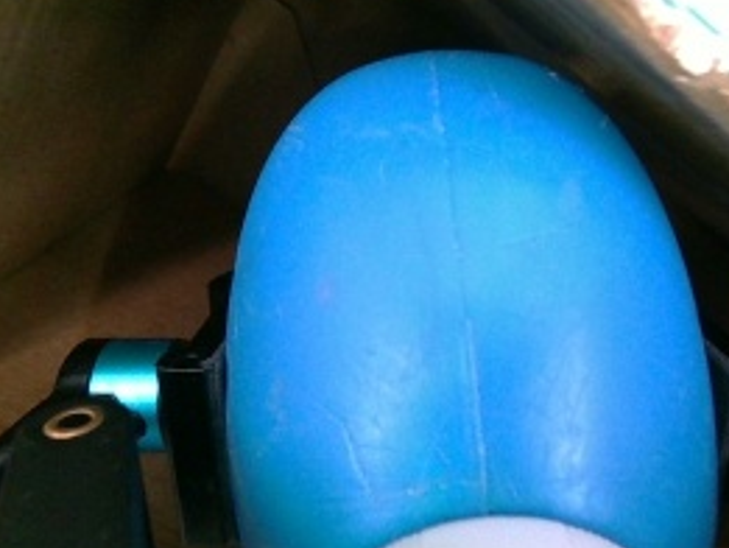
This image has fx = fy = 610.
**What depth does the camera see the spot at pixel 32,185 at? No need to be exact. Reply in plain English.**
Approximately 11 cm.

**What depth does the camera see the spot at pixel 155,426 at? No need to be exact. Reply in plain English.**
Approximately 8 cm.

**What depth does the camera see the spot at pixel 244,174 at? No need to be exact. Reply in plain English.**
Approximately 22 cm.

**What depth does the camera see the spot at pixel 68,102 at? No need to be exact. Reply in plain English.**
Approximately 11 cm.

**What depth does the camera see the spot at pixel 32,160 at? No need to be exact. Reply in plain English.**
Approximately 10 cm.

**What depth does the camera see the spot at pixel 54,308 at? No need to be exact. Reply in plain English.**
Approximately 12 cm.

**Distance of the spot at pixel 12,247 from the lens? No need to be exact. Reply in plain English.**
That's 12 cm.

